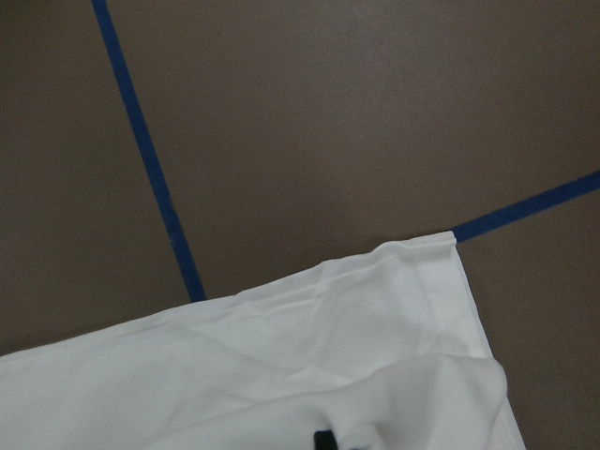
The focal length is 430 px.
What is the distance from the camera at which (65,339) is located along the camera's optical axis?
0.27m

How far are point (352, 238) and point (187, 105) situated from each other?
14.1 cm

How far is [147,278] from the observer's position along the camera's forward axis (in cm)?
27.2

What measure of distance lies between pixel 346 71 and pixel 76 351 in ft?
0.80

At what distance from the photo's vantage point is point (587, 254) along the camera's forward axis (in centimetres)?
24.5

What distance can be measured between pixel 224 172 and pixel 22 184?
141 mm

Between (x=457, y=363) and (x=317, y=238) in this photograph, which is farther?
(x=317, y=238)

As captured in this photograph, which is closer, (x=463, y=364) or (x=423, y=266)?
(x=463, y=364)

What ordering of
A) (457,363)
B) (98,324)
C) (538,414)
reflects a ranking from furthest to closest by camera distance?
(98,324) > (538,414) > (457,363)

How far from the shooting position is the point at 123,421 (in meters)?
0.26

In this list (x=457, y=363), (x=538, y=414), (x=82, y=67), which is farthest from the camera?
(x=82, y=67)

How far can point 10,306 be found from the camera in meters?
0.28

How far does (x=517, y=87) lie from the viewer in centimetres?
26.6

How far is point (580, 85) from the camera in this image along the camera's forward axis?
262 millimetres

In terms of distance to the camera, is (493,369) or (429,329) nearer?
(493,369)

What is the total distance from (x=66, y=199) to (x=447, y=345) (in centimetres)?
25.6

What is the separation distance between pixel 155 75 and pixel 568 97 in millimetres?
265

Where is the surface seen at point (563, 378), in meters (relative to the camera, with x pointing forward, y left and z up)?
(0.235, -0.143, -0.084)

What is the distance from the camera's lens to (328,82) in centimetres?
28.1

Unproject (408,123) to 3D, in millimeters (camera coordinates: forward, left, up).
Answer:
(270, -67, 62)

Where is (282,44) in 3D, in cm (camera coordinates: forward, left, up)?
(28.9, 1.2, 12.0)

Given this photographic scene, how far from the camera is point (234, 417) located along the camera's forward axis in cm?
23.0

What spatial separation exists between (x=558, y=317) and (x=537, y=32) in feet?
0.57
